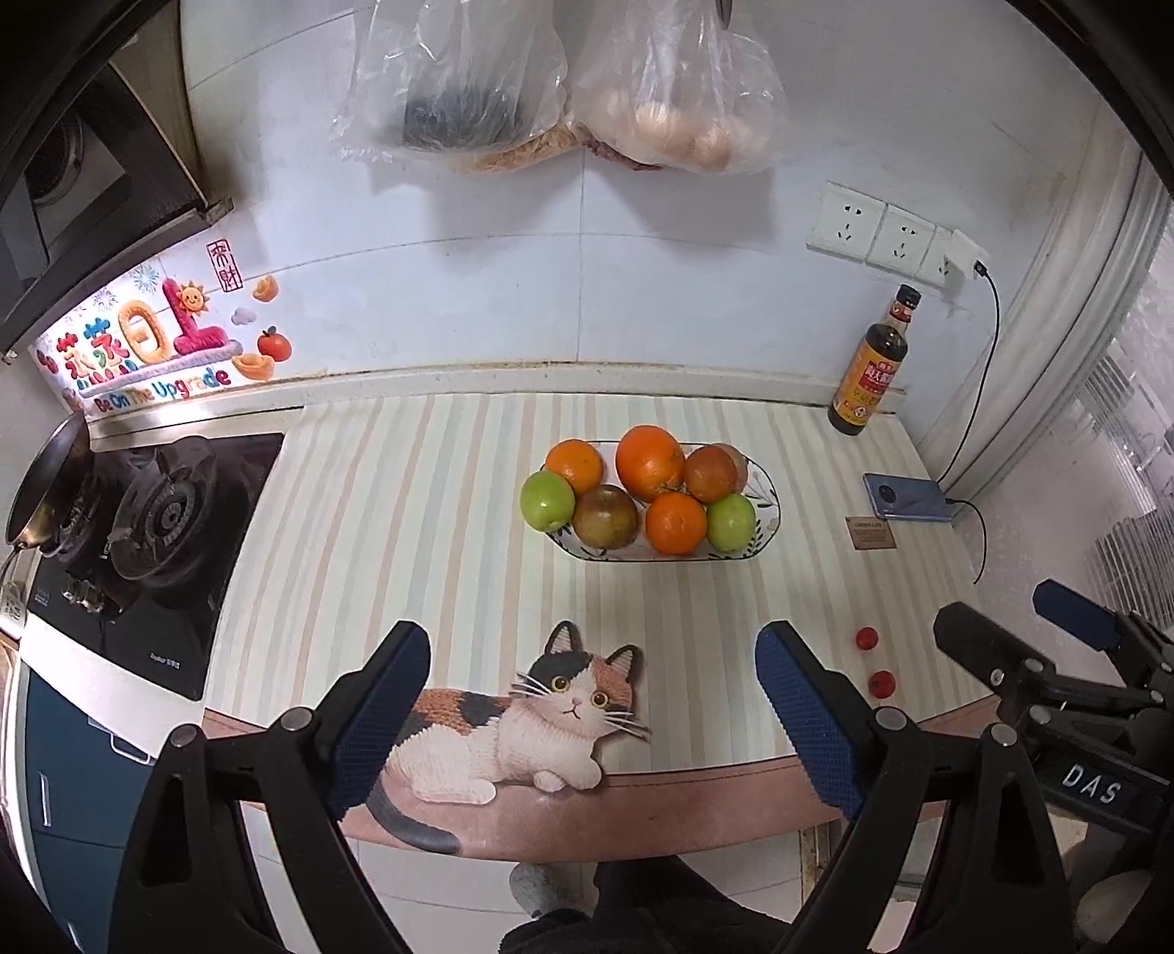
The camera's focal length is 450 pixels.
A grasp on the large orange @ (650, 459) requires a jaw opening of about 7.2 centimeters.
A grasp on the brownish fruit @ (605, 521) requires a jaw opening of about 6.4 centimeters.
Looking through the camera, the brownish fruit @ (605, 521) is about 42.6 centimeters away.
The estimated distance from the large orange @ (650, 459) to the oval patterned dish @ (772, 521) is 15.7 centimeters.
